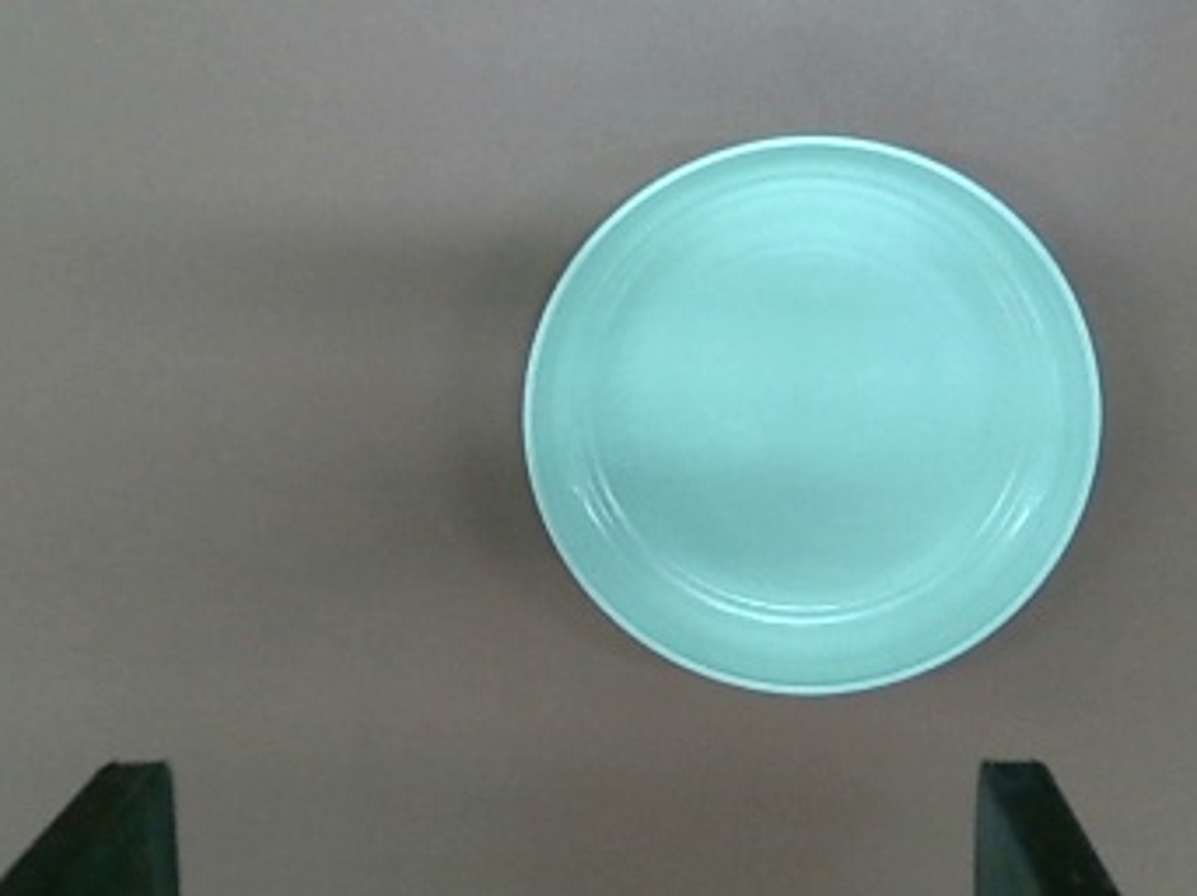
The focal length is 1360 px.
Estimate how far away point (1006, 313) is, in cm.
47.4
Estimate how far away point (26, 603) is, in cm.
50.5
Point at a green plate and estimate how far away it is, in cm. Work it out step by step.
Position in the image: (813, 386)
Edges: (526, 414), (1100, 414)
Span in the image = 1100 - 526 = 574 px
Real span ≈ 19.7 cm
Depth = focal length · real span / span in the image = 1360 · 19.7 / 574 = 46.7 cm
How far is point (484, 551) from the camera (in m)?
0.499
